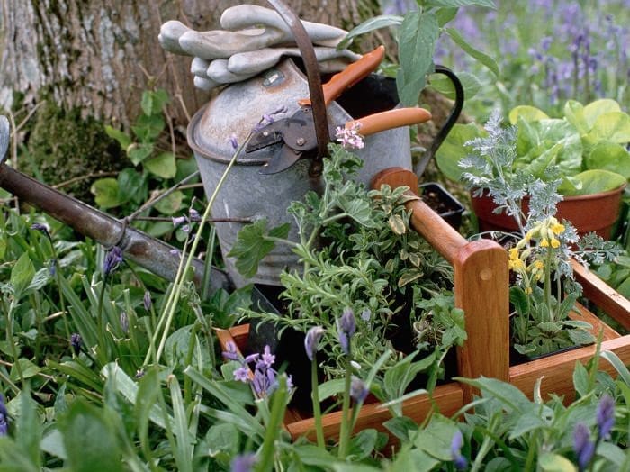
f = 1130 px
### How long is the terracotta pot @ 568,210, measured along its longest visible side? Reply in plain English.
I'd put the terracotta pot @ 568,210 at 17 cm.

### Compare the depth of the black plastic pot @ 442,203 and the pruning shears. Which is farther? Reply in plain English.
The black plastic pot, it's more distant.

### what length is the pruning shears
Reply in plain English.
19 cm, roughly.

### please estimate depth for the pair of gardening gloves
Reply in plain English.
Maybe 128 cm.

